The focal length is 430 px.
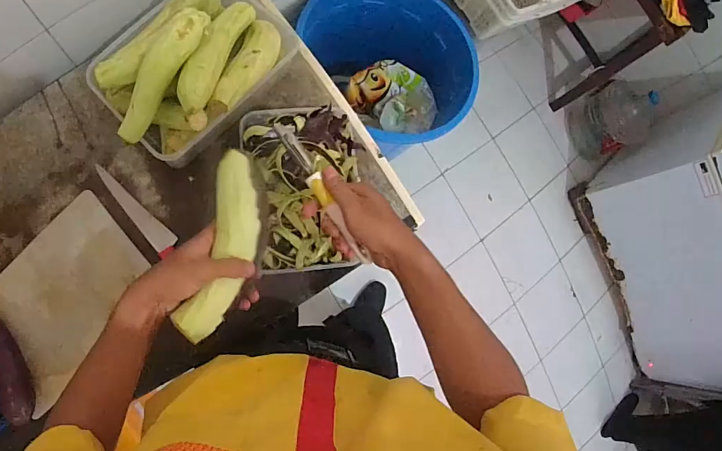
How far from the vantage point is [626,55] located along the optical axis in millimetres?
1435

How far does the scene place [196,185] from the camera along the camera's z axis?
24.38 inches

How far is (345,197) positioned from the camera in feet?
1.537

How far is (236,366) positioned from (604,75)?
175.2 cm

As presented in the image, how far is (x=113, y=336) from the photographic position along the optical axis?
1.224 feet

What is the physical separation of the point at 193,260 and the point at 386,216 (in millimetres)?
207

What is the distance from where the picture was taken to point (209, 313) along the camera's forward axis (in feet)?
1.356

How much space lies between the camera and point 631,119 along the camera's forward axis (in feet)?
4.656

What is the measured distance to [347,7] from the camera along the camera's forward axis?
40.91 inches

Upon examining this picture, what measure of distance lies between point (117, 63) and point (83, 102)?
18.1 centimetres

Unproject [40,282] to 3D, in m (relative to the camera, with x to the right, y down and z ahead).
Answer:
(-0.481, 0.099, 0.523)

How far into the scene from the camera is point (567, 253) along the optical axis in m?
1.633

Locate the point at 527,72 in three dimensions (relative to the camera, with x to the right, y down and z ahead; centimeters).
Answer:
(74.3, -63.0, 168.2)

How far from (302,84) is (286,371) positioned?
46.6 cm

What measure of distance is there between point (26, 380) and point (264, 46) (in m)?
0.631

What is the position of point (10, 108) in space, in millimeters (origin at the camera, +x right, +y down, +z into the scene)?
(-601, -202, 548)

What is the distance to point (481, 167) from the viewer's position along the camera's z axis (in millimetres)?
1573
